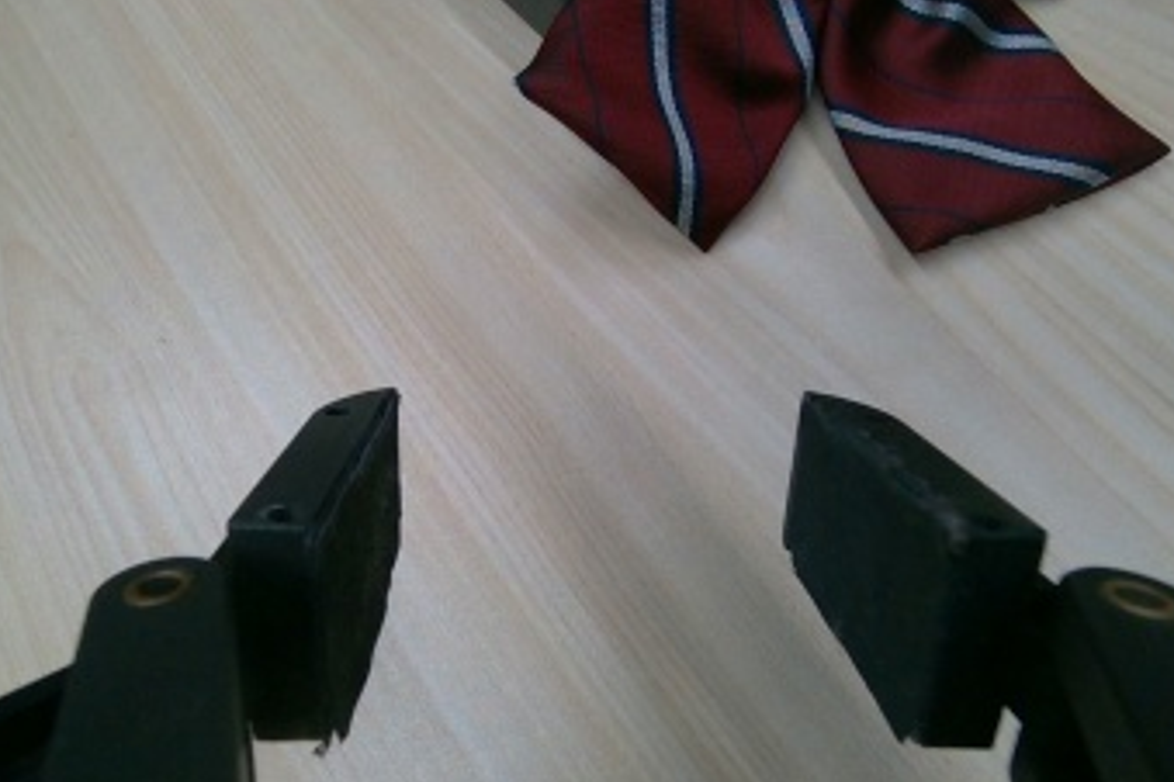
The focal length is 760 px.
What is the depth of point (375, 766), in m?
0.164
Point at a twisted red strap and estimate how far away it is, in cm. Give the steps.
Position in the image: (683, 60)
Opposite edges: (552, 112), (1120, 112)
Apparent size = 1120 - 552 = 568 px
Actual size ~ 13.4 cm
Distance from the camera = focal length * actual size / apparent size = 760 * 13.4 / 568 = 17.9 cm
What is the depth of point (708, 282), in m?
0.184
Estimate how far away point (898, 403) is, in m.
0.169
